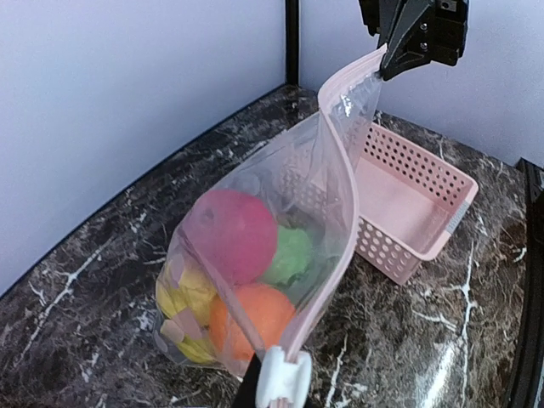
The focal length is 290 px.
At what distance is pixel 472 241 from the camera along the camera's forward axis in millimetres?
398

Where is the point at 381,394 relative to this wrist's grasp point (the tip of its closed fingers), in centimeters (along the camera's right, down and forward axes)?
(13.0, 16.0, 17.2)

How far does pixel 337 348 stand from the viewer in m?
0.311

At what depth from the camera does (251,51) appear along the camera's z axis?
68.7cm

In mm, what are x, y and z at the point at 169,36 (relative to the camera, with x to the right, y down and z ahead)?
(-186, -330, 486)

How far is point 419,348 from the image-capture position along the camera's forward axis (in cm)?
29.6

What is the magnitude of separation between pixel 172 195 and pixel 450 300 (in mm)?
482

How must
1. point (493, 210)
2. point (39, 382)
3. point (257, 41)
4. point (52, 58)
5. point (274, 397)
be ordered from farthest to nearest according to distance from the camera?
point (257, 41) > point (493, 210) > point (52, 58) > point (39, 382) > point (274, 397)

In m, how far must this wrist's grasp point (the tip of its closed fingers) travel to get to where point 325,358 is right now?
0.254

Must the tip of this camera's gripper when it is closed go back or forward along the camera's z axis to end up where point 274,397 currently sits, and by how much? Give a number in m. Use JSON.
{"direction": "back", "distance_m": 0.029}

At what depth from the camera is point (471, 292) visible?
33.7 centimetres

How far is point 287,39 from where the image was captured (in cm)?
77.4

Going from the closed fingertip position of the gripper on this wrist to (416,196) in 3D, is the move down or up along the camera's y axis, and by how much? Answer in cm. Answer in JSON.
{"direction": "up", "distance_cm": 6.9}

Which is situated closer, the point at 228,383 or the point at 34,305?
the point at 228,383

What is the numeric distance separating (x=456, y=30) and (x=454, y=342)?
1.166ft

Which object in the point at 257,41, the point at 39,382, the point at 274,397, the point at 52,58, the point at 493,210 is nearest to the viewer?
the point at 274,397

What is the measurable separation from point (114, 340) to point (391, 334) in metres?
0.357

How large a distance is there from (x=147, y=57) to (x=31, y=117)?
239 mm

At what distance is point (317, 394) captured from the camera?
0.274m

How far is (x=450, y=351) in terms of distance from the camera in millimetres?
285

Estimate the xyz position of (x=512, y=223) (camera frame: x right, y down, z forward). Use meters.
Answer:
(0.473, 0.035, 0.414)

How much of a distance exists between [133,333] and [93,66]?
423 mm

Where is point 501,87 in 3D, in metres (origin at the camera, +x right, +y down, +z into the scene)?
(0.570, -0.285, 0.501)

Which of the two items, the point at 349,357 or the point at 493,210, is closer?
the point at 349,357

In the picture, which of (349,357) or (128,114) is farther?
(128,114)

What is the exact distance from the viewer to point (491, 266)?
1.184 ft

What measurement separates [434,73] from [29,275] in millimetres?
985
